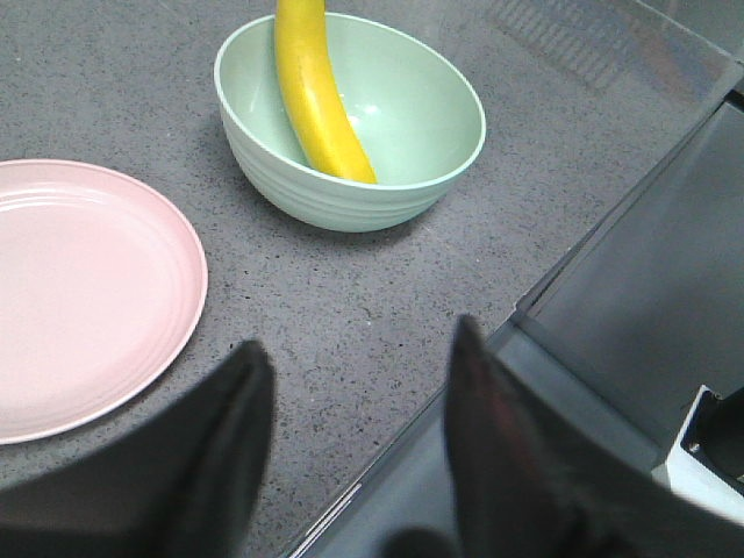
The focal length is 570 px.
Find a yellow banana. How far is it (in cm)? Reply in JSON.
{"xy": [331, 145], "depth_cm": 43.5}
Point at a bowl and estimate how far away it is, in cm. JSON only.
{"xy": [416, 116], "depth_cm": 48.6}
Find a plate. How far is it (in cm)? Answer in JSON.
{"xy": [105, 262], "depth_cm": 38.2}
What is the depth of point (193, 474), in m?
0.075
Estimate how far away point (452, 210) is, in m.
0.498
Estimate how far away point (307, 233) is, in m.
0.442
